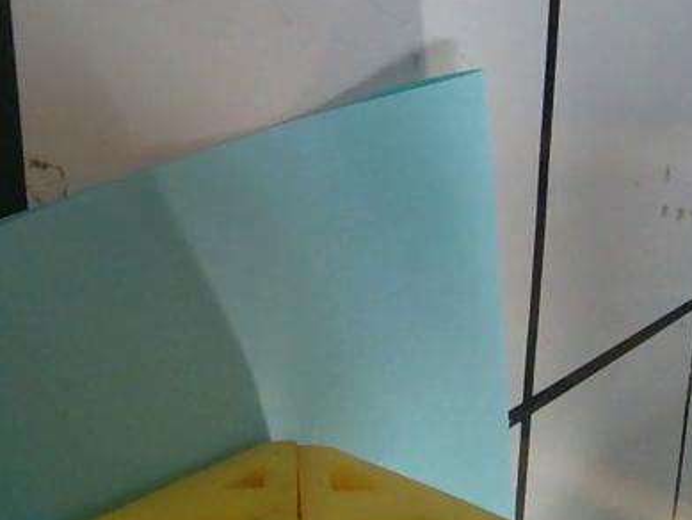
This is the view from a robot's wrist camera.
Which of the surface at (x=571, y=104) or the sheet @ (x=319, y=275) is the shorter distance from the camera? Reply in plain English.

It's the sheet @ (x=319, y=275).

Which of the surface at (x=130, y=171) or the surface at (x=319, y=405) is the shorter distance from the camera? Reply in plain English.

It's the surface at (x=130, y=171).

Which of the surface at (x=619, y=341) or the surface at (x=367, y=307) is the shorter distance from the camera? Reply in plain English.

It's the surface at (x=367, y=307).

